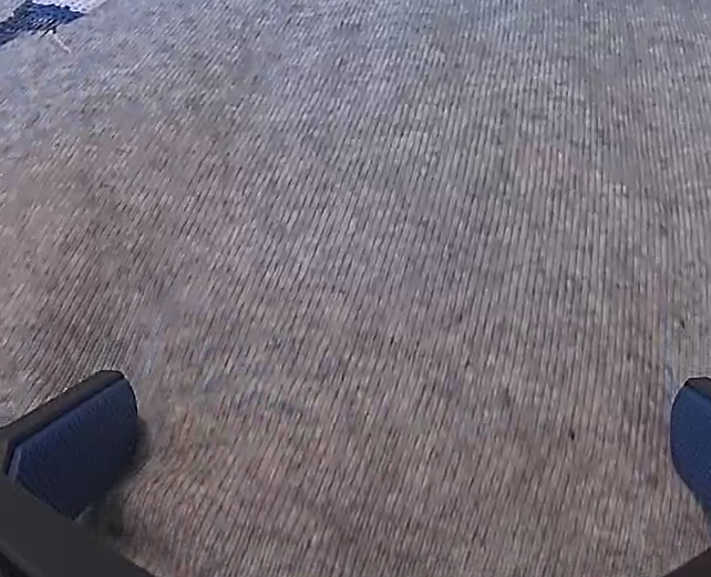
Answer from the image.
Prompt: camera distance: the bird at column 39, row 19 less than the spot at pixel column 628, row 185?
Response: nope

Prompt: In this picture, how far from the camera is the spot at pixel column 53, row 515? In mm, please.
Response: The camera is 76 millimeters from the spot at pixel column 53, row 515.

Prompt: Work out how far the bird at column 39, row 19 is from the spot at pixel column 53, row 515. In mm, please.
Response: I get 219 millimeters.

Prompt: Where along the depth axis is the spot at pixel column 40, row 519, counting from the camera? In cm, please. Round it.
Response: Roughly 7 centimeters.

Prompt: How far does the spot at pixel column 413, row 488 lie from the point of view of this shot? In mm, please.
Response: It's about 136 millimeters away.

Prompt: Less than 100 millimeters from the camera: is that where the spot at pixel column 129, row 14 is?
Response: nope

